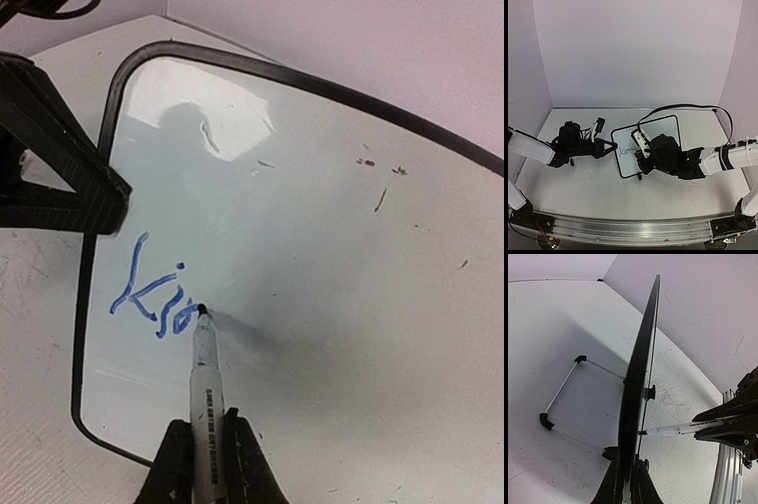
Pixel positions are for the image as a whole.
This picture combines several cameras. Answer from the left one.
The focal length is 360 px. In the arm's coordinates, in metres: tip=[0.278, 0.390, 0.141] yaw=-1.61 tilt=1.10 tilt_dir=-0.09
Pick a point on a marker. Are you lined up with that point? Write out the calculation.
Marker: pixel (205, 366)
Where the gripper would land if lowered vertically: (214, 436)
Offset right in the image ~ -0.003 m
Offset up in the image ~ 0.021 m
Image right, in the arm's axes = (cos(yaw), sin(yaw)) = (cos(-1.61), sin(-1.61)) = (-0.039, -0.999)
Image up, in the arm's axes = (-sin(yaw), cos(yaw)) = (0.999, -0.039)
Move = offset right * image right + offset up * image up = -0.003 * (-0.039, -0.999) + 0.021 * (0.999, -0.039) = (0.021, 0.002) m
New position = tip + move = (0.278, 0.390) + (0.021, 0.002) = (0.299, 0.392) m
Length of the move = sqrt(0.021**2 + 0.002**2) = 0.021 m
Lined up (within 0.02 m)? 0.021 >= 0.02, so no
